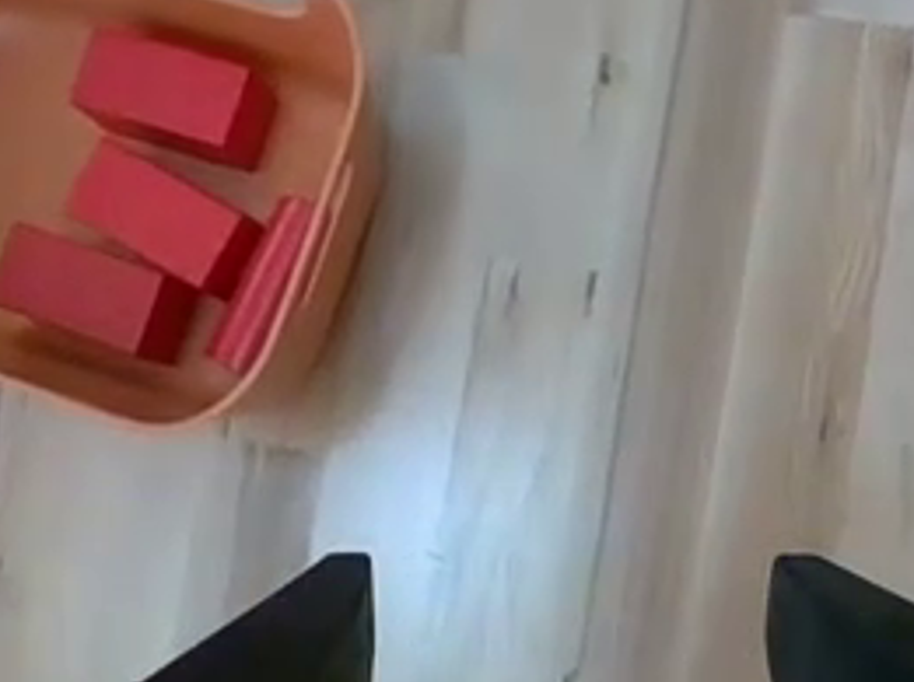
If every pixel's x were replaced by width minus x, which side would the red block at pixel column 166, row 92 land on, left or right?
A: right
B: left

A

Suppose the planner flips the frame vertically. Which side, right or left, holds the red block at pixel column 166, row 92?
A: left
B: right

A

